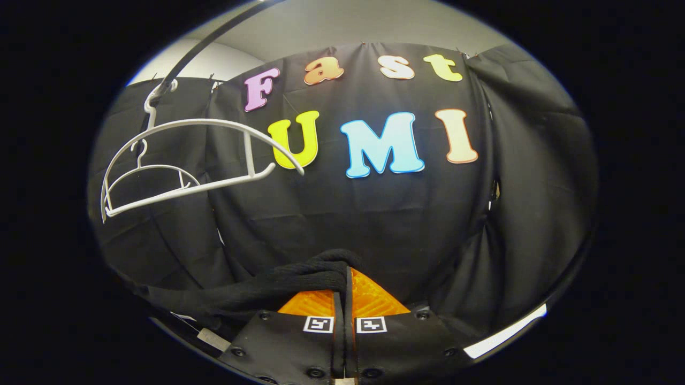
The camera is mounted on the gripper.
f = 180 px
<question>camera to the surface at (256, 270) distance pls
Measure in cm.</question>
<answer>87</answer>
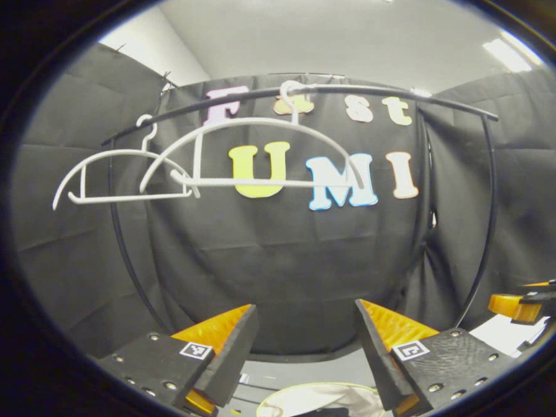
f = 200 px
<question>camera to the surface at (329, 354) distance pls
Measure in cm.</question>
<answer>46</answer>
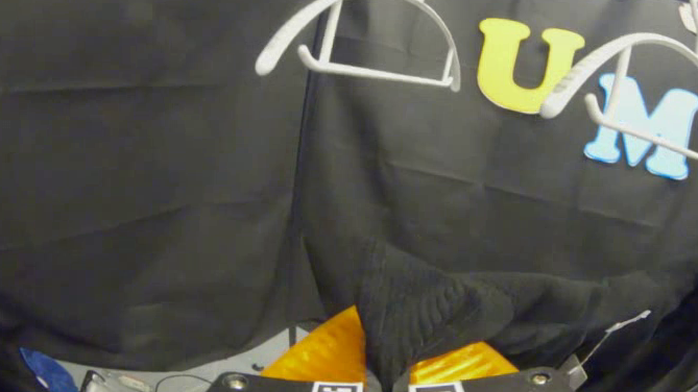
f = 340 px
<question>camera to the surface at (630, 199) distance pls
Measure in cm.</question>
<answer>65</answer>
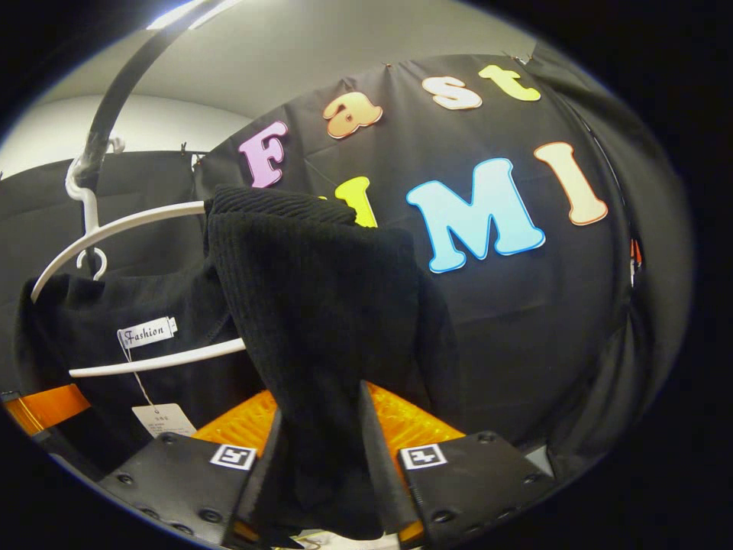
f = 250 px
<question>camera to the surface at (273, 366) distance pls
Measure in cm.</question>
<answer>10</answer>
